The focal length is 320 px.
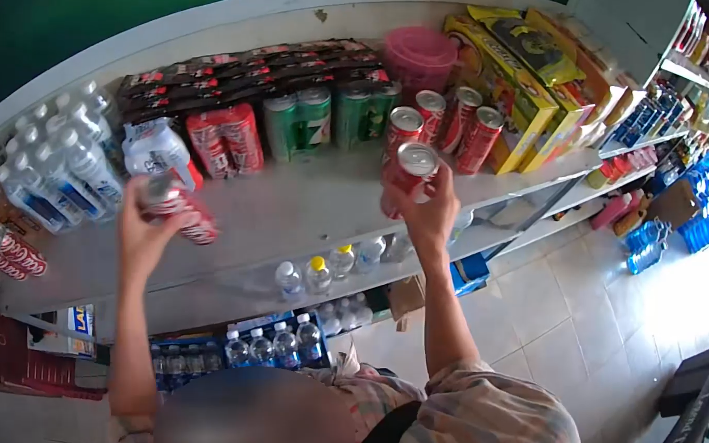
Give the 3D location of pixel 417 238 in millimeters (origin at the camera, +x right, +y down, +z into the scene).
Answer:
(83, 22, 412)

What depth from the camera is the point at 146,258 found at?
318 millimetres

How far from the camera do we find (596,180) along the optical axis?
134.8cm

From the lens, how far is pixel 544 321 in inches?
58.19

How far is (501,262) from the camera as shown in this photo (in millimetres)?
1618

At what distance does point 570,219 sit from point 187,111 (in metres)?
2.001

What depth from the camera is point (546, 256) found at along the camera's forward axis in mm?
1629

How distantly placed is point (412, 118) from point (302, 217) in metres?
0.247

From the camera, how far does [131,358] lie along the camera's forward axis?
0.918 feet

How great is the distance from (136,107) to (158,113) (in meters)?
0.047

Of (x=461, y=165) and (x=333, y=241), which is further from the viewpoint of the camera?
(x=461, y=165)

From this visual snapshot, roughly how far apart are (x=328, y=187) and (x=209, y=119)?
0.777 feet

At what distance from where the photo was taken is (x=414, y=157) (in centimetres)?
39.3

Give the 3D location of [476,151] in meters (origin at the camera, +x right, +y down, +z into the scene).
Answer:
(0.229, -0.128, 0.552)

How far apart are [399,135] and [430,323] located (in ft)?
0.943

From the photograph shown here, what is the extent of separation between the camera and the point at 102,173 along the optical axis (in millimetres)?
399

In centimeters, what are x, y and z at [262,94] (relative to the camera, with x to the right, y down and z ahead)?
(-14.6, -20.5, 47.0)

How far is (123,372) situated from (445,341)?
0.416 meters

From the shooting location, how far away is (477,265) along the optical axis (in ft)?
4.446
